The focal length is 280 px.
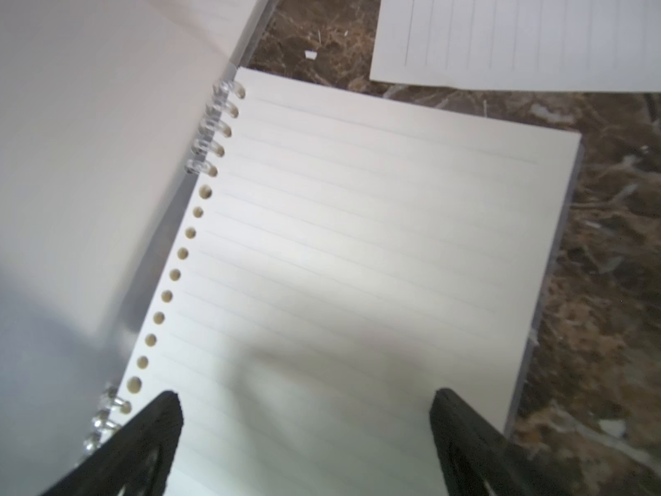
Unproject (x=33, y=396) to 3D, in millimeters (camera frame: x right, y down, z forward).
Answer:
(-149, 69, 126)

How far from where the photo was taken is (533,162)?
115 millimetres

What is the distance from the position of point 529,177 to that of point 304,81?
106 mm

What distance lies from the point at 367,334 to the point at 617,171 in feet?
0.36

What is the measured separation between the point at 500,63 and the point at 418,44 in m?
0.04

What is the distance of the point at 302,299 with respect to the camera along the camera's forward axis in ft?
0.38

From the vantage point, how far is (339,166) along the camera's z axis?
0.12 m

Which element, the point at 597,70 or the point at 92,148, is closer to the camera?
the point at 597,70

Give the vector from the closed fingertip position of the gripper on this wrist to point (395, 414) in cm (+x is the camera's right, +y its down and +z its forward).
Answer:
(3.2, 0.8, 1.2)

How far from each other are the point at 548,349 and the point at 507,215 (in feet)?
0.15

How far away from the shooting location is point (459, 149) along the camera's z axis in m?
0.12

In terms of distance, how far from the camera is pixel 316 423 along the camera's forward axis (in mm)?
109

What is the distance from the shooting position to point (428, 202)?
116 mm

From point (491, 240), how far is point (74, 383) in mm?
196

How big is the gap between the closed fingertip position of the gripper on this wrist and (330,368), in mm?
19

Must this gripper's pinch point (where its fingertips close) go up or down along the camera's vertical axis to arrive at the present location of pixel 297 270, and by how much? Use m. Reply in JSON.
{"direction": "up", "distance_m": 0.041}

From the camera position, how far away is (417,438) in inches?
4.14

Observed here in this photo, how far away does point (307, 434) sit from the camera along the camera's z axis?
0.11m

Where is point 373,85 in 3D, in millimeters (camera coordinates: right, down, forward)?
(19, -70, 131)

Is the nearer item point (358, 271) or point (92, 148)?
point (358, 271)

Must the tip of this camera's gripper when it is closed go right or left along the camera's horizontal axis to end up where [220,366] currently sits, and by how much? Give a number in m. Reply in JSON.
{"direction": "left", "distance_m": 0.040}

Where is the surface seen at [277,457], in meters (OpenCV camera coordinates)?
(-0.022, 0.078, 0.110)

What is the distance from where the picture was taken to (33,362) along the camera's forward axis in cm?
12.8

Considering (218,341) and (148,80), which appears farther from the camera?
(148,80)

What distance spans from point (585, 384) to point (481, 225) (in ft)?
0.20
